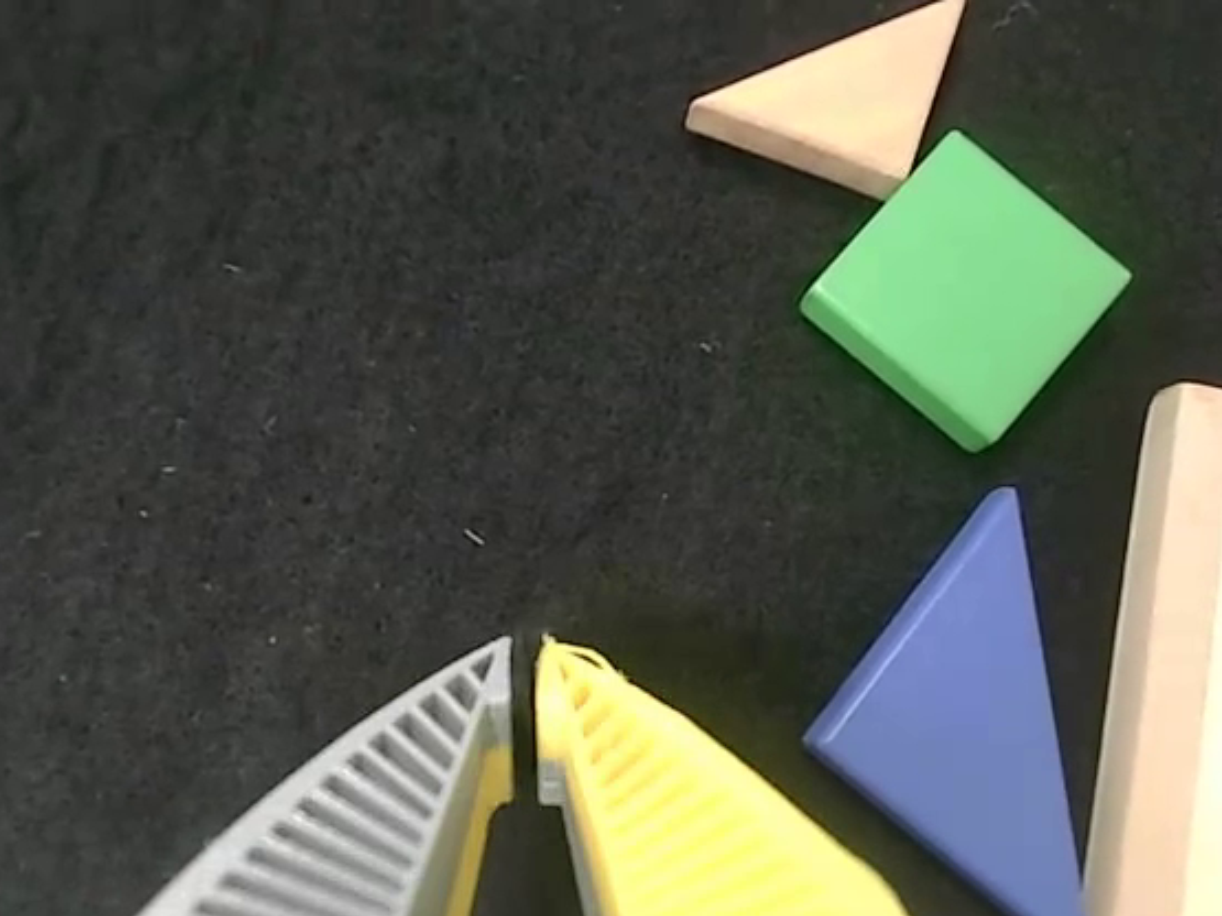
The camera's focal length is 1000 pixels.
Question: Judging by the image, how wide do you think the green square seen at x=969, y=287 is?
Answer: 34 millimetres

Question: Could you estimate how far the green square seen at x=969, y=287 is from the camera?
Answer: 145 millimetres

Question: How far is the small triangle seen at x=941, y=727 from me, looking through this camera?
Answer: 135 millimetres

